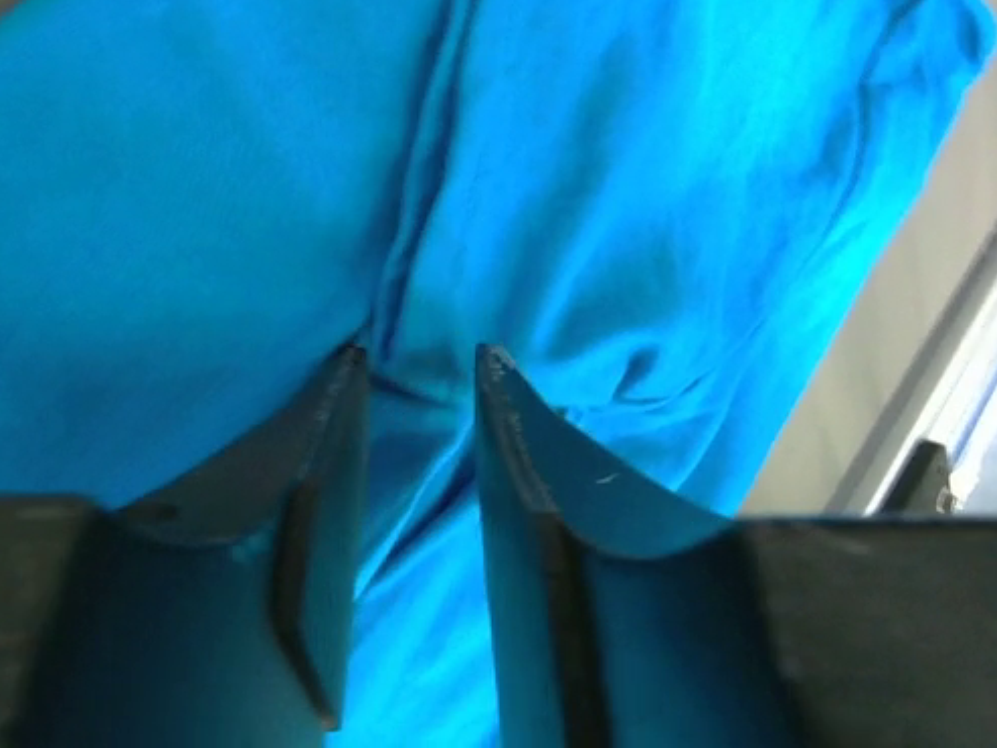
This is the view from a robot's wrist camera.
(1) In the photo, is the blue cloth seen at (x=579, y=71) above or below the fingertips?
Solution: The blue cloth seen at (x=579, y=71) appears above the fingertips in the photo.
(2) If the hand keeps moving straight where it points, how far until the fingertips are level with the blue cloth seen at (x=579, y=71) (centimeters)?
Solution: Something like 5.7 cm.
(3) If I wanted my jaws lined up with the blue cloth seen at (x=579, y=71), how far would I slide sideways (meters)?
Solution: Looks like 0.034 m right.
